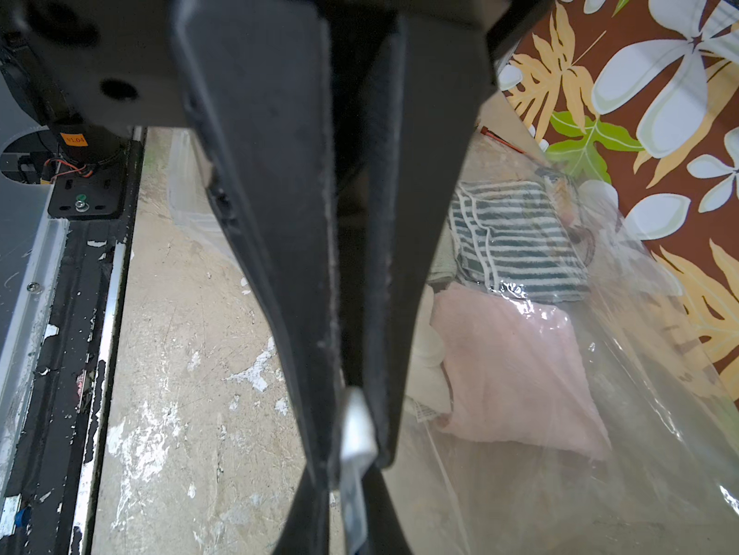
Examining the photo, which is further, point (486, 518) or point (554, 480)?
point (554, 480)

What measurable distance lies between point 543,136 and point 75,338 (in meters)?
0.841

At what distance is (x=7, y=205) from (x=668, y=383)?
0.842 m

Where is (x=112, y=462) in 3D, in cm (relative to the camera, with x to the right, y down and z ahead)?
(-22.2, 14.9, 24.7)

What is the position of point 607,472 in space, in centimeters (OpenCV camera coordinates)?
(25.8, 20.0, 37.0)

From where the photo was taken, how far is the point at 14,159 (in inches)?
12.93

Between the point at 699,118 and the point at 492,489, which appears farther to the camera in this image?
the point at 699,118

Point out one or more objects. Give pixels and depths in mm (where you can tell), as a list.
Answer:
- folded pink towel (515, 366)
- clip (357, 425)
- striped towel (515, 239): 454 mm

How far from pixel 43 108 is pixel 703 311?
0.859 meters

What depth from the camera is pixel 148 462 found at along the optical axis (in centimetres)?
25.4

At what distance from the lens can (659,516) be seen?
1.192 feet

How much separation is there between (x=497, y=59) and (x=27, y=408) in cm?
40.2

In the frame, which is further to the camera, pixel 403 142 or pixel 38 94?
pixel 38 94

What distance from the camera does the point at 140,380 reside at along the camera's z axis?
280mm

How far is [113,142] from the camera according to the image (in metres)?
0.357

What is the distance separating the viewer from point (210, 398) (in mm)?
290

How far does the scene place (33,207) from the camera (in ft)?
1.045

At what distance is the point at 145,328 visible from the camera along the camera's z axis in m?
0.302
